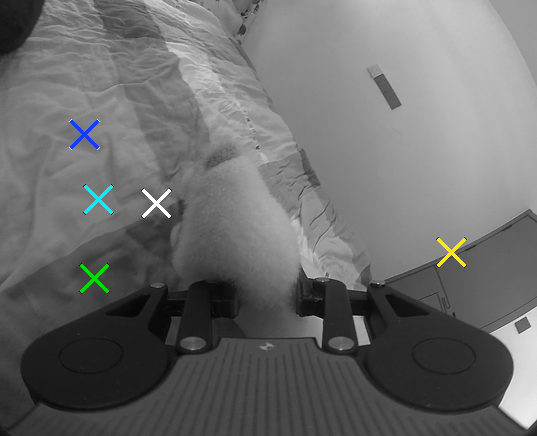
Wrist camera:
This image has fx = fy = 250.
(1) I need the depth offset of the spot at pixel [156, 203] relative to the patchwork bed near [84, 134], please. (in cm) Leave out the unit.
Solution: 8.2
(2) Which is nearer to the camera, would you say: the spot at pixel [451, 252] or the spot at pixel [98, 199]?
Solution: spot at pixel [98, 199]
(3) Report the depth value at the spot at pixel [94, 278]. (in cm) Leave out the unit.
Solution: 20.4
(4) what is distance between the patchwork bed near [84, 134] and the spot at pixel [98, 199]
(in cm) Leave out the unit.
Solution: 9.2
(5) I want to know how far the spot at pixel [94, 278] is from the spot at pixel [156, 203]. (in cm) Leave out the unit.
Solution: 14.6
